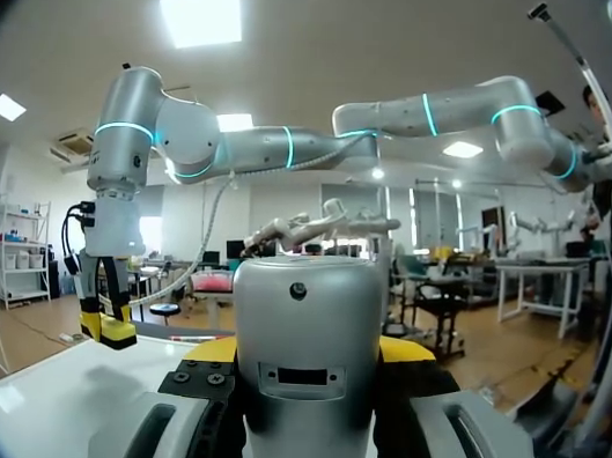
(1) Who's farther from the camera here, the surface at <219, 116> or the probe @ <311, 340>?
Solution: The surface at <219, 116>
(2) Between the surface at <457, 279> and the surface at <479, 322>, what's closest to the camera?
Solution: The surface at <457, 279>
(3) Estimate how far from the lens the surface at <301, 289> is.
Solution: Approximately 0.2 feet
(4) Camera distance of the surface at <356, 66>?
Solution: Approximately 6.3 feet
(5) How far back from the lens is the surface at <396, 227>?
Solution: Approximately 6.2 feet
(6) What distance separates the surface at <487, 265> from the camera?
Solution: Approximately 10.4 feet
